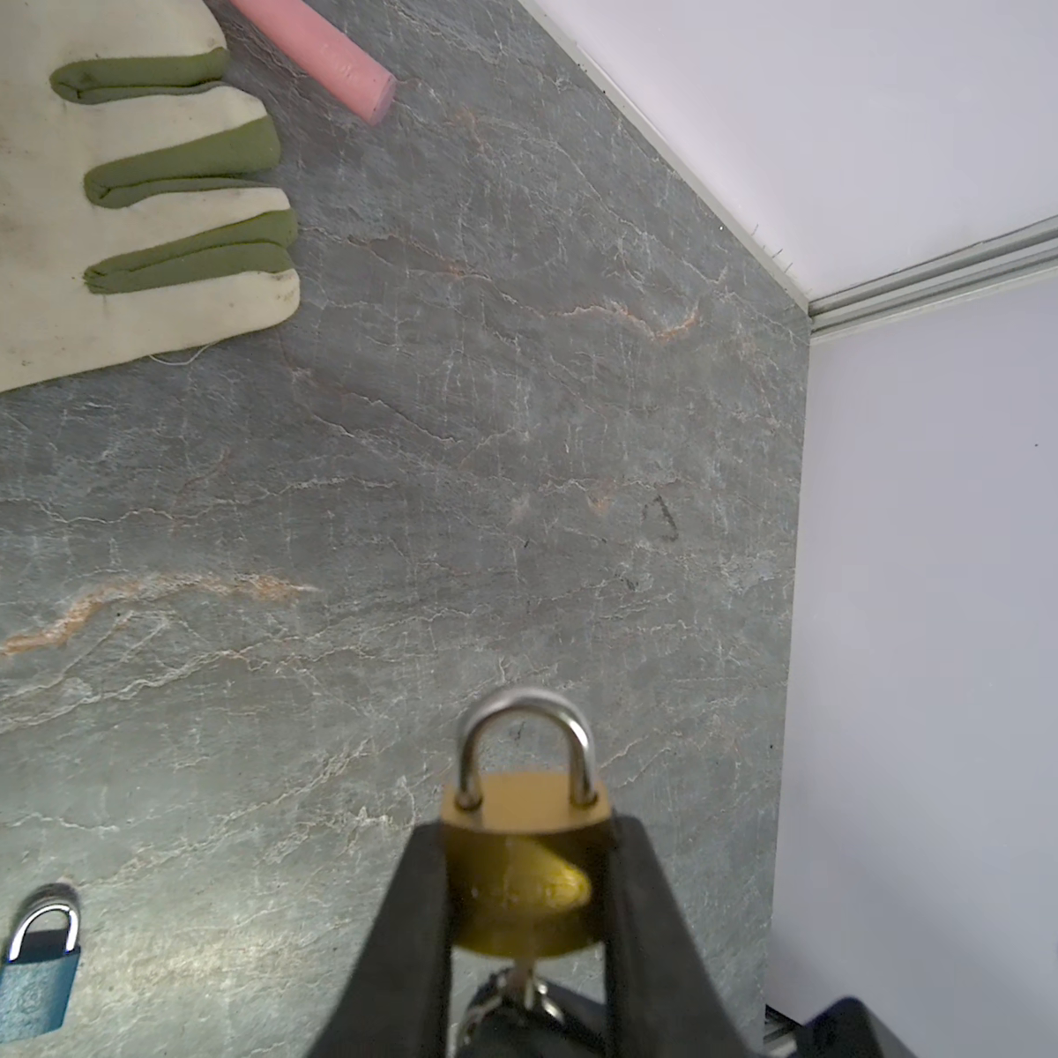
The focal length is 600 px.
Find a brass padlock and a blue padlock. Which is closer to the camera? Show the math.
Brass padlock: at (529, 824), depth ≈ 8.4 cm
Blue padlock: at (35, 979), depth ≈ 21.9 cm
Comparison: 8.4 < 21.9
Closer: brass padlock
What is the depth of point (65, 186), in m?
0.239
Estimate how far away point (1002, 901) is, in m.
0.482
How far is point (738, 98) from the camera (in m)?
0.502
